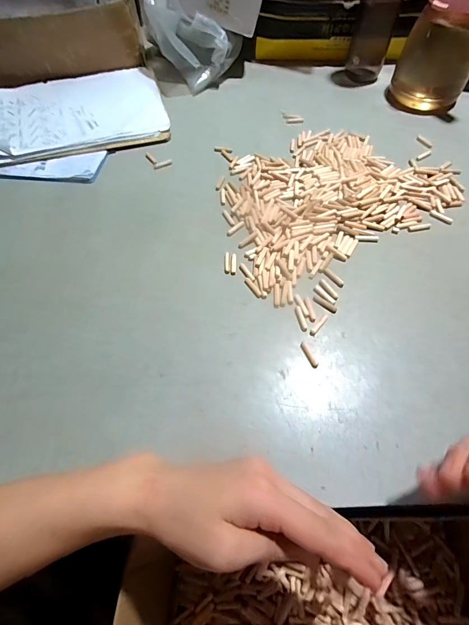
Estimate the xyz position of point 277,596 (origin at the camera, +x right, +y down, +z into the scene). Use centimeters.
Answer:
(4.5, 29.9, 37.7)

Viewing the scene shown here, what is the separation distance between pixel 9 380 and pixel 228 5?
0.65 m

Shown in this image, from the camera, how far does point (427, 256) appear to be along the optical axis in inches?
16.38

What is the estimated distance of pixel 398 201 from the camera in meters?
0.46

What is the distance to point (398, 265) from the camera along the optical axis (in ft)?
1.35

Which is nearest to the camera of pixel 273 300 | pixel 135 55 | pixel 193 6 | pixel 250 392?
pixel 250 392

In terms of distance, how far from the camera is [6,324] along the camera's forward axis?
0.38 meters

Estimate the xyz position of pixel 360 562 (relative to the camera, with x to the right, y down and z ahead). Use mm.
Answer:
(81, 161, 230)

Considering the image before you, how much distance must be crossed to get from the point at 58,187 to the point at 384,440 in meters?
0.52

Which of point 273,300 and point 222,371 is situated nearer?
point 222,371

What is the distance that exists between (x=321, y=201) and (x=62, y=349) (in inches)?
14.24

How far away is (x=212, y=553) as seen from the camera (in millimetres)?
216

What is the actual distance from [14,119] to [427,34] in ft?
2.24

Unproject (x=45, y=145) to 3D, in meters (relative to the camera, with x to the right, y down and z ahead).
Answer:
(-0.300, -0.266, 0.518)

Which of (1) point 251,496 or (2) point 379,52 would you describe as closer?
(1) point 251,496

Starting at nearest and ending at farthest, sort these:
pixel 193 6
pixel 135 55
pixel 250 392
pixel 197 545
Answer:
1. pixel 197 545
2. pixel 250 392
3. pixel 193 6
4. pixel 135 55

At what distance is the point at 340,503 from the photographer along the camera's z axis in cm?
29.5

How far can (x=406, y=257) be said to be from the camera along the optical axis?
0.41m

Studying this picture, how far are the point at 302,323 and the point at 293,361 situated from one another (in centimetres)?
4.5

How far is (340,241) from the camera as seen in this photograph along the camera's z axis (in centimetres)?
42.8

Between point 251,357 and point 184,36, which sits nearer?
point 251,357

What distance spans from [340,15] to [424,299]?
0.56 meters

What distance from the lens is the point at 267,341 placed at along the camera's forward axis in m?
0.36
